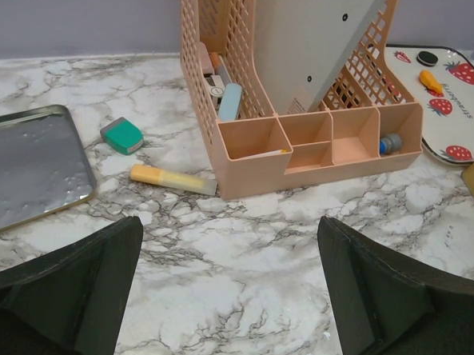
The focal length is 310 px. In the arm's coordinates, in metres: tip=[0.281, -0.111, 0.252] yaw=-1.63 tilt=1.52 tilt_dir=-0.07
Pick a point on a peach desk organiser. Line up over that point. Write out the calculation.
Peach desk organiser: at (320, 141)
Spot straight below the gripper: (204, 335)
Error right in the image ≈ 0.142 m
Error up in the image ≈ 0.240 m
Image right, in the arm's axes = (cos(yaw), sin(yaw)) = (cos(-1.63), sin(-1.63)) = (-0.059, -0.998)
Image up, in the arm's axes = (-sin(yaw), cos(yaw)) = (0.998, -0.059)
Move = error right × image right + error up × image up = 0.142 × (-0.059, -0.998) + 0.240 × (0.998, -0.059) = (0.231, -0.156) m
New position = tip + move = (0.281, -0.111) + (0.231, -0.156) = (0.512, -0.267) m
Length of the move = √(0.231² + (-0.156)²) = 0.279 m
Lined up to begin with (within 0.02 m)? 0.279 ≥ 0.02, so no
